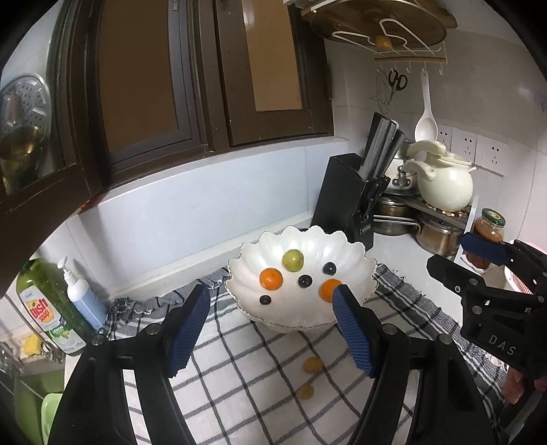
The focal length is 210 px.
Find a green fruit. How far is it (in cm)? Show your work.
Location: (292, 260)
Edge pixels: (292, 249), (292, 272)
Size in the image = 272 − 249 = 23 px
Physical size ≈ 5.0 cm
Distance = focal length × physical size ÷ size in the image = 210 × 5.0 ÷ 23 = 45.7 cm
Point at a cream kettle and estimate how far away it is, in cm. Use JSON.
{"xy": [444, 184], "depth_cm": 34.0}
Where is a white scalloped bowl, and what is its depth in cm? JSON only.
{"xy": [355, 260], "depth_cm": 41.6}
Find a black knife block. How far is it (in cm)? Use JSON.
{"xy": [352, 202], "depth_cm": 42.0}
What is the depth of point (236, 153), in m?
0.47
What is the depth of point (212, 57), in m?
0.35
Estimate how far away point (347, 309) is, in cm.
9.2
